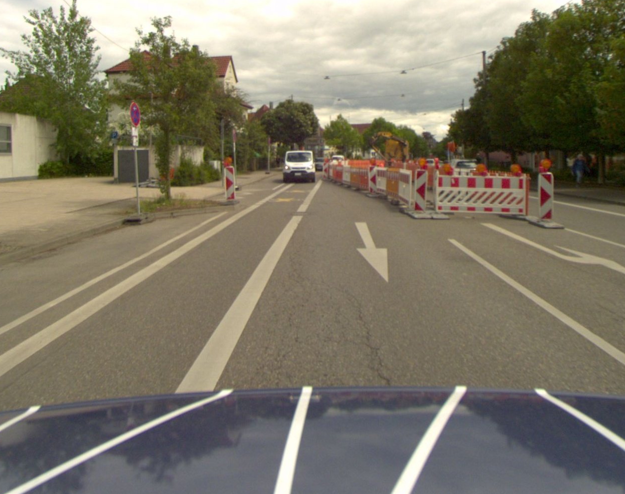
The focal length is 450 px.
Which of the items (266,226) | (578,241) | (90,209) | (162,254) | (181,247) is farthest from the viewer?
(90,209)

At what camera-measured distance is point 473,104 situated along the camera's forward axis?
34.1m

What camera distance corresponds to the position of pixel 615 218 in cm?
1344

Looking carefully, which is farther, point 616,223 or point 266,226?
point 616,223

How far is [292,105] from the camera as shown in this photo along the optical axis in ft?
146

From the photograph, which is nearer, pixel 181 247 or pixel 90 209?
pixel 181 247

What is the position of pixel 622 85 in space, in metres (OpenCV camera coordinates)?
(12.94, -6.73, 18.18)

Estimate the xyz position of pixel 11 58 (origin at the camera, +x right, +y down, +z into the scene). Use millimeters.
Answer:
(-16431, -10138, 23035)

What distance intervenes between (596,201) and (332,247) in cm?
1345

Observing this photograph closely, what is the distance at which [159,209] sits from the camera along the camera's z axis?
1319cm

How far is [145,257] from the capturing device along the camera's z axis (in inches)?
315

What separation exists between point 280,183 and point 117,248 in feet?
62.5

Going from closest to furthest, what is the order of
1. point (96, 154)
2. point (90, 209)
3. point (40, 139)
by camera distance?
point (90, 209) → point (40, 139) → point (96, 154)

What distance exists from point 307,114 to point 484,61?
17693 mm

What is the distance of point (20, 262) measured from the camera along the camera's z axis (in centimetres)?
744

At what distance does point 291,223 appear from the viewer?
11.2m

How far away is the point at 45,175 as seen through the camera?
79.6 ft

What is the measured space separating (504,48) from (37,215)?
33745 mm

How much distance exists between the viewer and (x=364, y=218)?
1252 cm

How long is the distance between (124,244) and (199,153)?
16.8 meters

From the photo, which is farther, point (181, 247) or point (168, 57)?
point (168, 57)

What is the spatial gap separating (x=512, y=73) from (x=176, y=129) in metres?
25.1

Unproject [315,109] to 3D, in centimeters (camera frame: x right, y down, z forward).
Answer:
(28, -1463, 4652)
